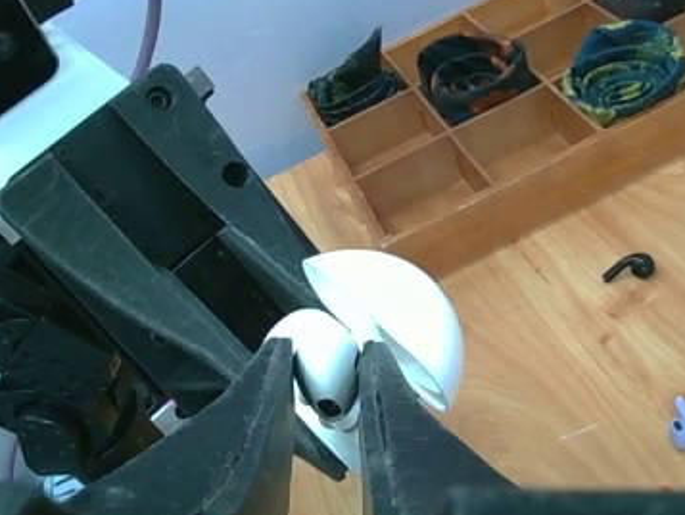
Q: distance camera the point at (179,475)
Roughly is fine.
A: Around 8 cm.
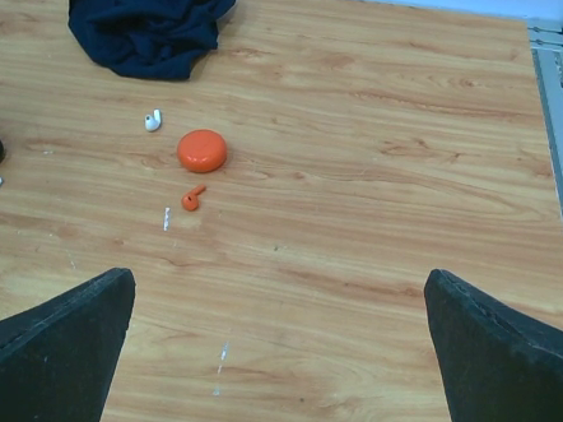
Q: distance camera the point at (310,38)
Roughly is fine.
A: Around 64 cm.
